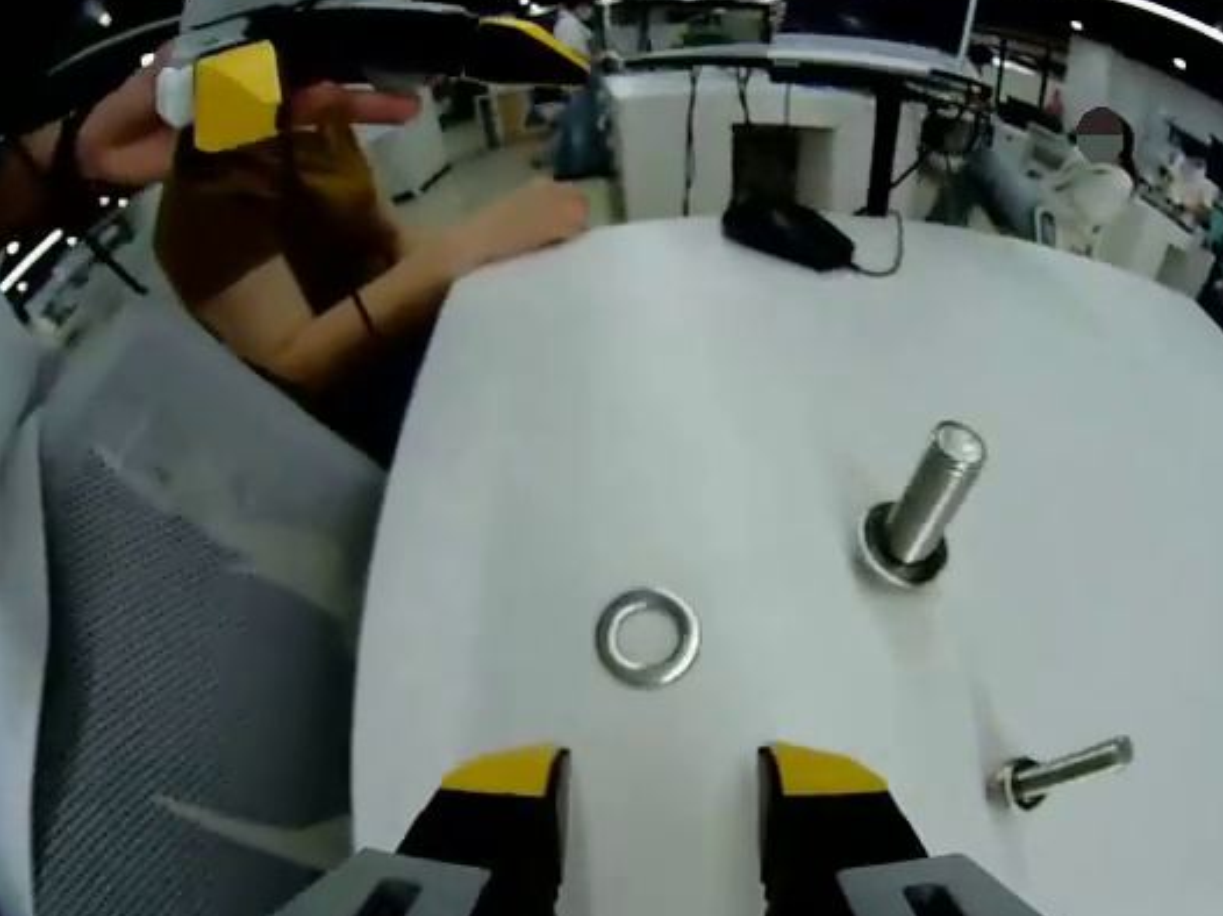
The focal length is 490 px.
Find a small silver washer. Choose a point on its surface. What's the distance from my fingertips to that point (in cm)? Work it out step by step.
Where the fingertips would meet: at (661, 757), depth ≈ 12.5 cm
Small silver washer: at (645, 675), depth ≈ 15.9 cm
Ahead = object depth − fingertip depth = 15.9 − 12.5 = 3.4 cm
Right of the fingertips ≈ -0.5 cm
Down from the fingertips ≈ -1.4 cm
Total distance = √(ahead² + right² + down²) = √(3.4² + (-0.5)² + (-1.4)²) = 3.7 cm
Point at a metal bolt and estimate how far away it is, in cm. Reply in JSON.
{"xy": [903, 547], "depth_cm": 15.5}
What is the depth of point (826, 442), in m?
0.212
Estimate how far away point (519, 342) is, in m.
0.280
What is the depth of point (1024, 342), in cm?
25.6
